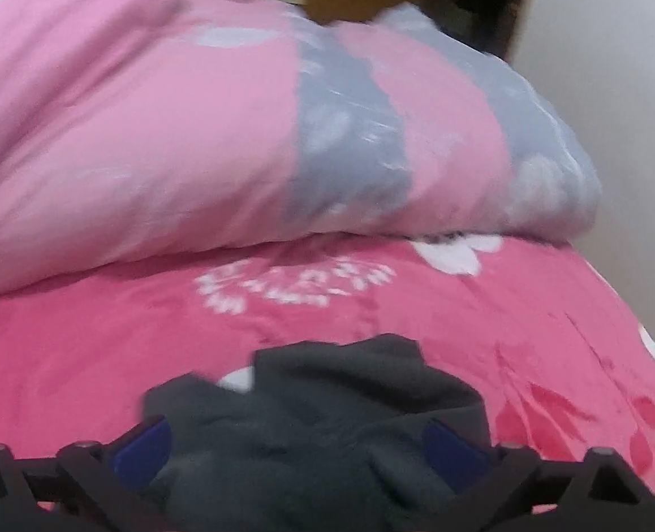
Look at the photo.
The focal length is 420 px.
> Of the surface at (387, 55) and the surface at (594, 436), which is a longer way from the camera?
The surface at (387, 55)
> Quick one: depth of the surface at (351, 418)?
11.1 inches
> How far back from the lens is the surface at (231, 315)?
14.2 inches
